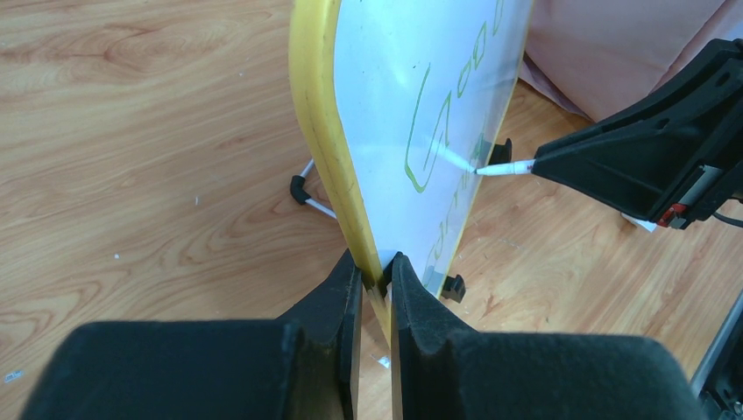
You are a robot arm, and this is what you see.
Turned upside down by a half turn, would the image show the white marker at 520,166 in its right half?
no
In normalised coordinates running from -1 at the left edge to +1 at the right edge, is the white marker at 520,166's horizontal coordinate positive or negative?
positive
